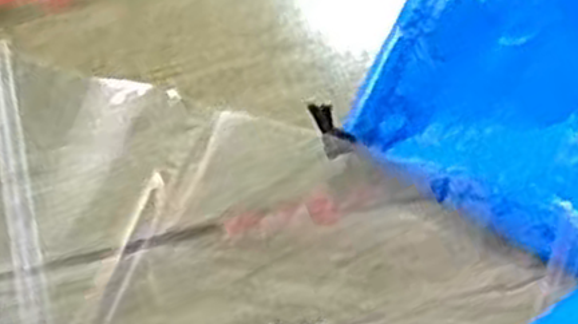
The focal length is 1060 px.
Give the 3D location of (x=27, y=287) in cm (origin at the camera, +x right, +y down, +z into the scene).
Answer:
(-11.3, 5.4, 47.1)

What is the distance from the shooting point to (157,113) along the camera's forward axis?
0.51 m

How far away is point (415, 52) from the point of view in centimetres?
48.7

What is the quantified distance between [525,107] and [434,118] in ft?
0.14

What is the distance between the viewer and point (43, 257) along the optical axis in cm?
47.5

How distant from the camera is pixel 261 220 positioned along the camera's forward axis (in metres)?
0.48

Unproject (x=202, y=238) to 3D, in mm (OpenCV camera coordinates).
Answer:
(-38, 34, 474)

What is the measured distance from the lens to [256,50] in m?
0.52

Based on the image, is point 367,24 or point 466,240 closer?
point 466,240

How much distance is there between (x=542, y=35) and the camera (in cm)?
49.0

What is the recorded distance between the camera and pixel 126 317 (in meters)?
0.46

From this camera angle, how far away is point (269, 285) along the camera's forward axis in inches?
18.24

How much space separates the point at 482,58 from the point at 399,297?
0.392 ft

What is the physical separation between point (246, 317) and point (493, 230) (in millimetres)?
114

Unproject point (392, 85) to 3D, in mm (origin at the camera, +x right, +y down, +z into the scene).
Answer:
(47, -35, 480)

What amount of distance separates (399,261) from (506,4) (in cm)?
13.5

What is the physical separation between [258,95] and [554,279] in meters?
0.16

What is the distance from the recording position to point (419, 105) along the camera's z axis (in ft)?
1.56

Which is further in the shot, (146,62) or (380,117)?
(146,62)

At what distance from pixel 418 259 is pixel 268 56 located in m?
0.13

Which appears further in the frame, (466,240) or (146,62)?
(146,62)
